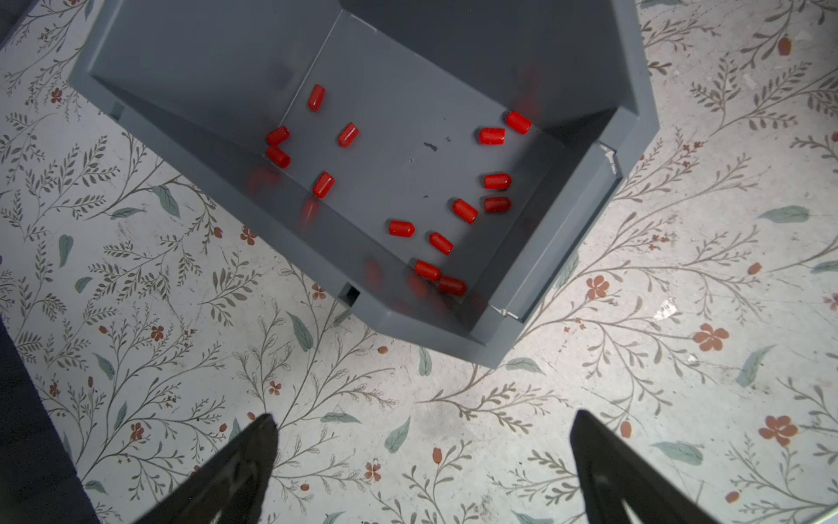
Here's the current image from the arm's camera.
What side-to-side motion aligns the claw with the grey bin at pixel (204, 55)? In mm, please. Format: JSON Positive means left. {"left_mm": 124}
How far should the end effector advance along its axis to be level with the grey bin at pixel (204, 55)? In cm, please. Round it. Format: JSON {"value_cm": 14}
